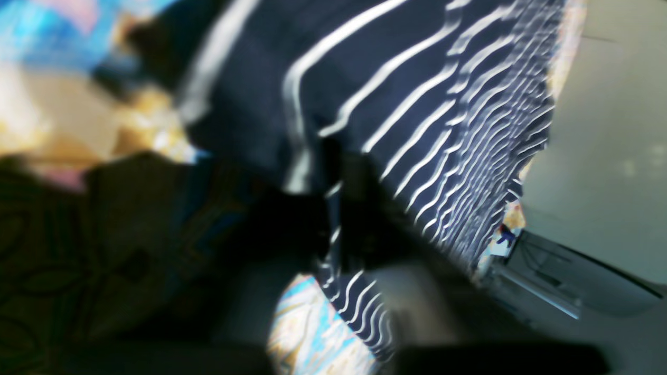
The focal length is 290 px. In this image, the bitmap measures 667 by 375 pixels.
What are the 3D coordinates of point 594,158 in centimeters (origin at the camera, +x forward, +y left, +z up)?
(60.0, -56.3, 6.2)

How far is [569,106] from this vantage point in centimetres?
56.9

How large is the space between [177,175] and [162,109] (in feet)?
0.052

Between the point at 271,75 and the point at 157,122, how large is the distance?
0.102 ft

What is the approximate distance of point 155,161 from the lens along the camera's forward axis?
0.213 feet

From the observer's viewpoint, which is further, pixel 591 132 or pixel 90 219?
pixel 591 132

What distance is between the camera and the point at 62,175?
2.26 inches

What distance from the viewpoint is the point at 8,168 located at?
0.169 feet

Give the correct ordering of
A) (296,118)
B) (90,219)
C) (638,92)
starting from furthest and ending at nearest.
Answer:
(638,92), (296,118), (90,219)

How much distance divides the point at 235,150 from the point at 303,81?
0.097 feet

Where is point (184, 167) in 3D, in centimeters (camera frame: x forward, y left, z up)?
(7.0, 3.6, 0.5)

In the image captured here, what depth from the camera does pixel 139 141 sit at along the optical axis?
0.201 ft

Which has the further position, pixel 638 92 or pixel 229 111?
pixel 638 92

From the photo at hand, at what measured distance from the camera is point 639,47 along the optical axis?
45.1 centimetres

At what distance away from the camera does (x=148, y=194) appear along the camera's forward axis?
6.6 centimetres

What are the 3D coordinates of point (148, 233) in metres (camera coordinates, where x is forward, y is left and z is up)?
(0.073, 0.046, -0.012)

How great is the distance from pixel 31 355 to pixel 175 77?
0.227 ft

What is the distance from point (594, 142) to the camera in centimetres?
58.0

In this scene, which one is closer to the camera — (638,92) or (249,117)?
(249,117)

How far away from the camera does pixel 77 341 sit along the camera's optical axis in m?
0.069

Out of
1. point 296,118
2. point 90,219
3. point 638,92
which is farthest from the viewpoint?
point 638,92

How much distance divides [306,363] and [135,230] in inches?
5.48

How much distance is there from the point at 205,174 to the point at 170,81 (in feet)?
0.076
